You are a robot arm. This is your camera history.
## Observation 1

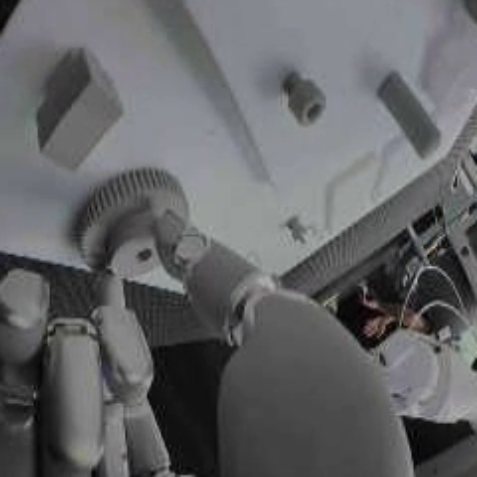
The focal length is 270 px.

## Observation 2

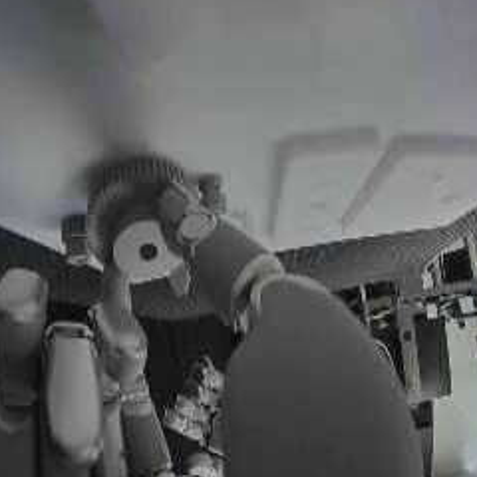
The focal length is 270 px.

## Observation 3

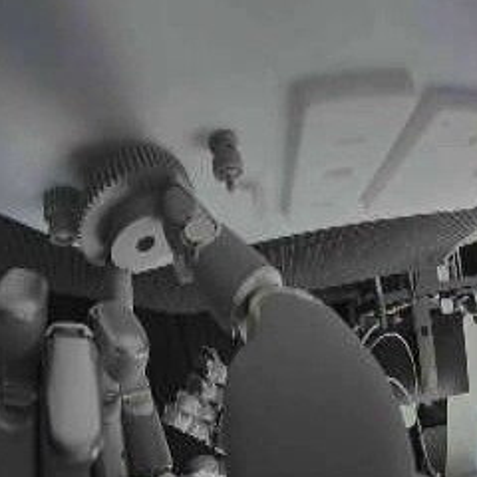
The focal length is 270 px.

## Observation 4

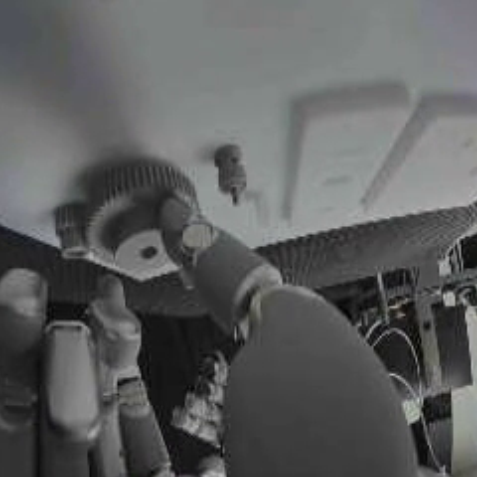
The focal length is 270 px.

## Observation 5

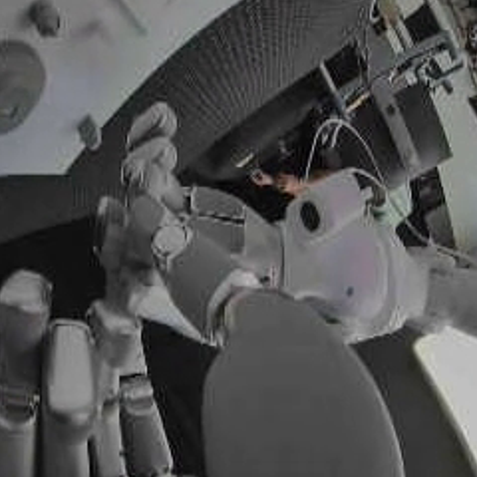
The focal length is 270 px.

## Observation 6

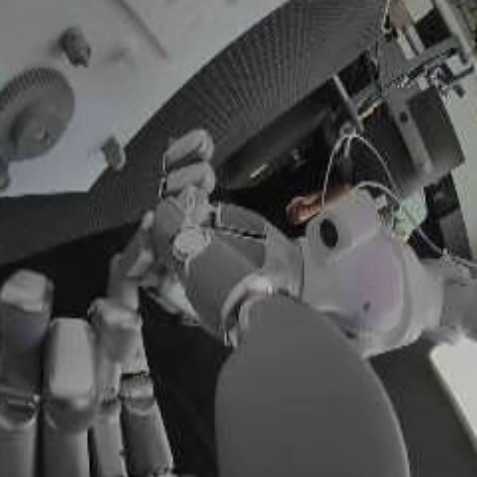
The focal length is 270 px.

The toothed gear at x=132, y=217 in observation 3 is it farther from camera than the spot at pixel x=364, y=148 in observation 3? no
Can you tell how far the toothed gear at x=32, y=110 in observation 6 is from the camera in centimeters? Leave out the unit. 12.6
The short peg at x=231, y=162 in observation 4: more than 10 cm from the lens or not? yes
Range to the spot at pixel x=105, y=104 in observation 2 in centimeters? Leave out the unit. 8.7
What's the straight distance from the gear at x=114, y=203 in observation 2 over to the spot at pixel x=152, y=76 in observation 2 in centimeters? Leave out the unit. 5.5
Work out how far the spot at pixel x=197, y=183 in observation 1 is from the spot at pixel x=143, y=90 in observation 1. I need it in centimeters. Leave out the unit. 6.3
